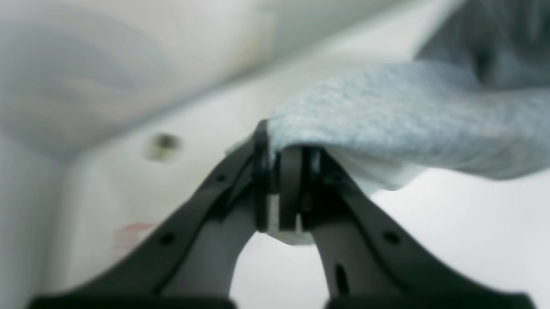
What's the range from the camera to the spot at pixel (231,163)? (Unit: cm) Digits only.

9.4

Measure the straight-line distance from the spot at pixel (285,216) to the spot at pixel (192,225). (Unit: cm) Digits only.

4.1

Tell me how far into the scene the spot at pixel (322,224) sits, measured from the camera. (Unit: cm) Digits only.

9.1

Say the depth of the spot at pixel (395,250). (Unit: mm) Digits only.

59

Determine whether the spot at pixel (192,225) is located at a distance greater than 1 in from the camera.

Yes.

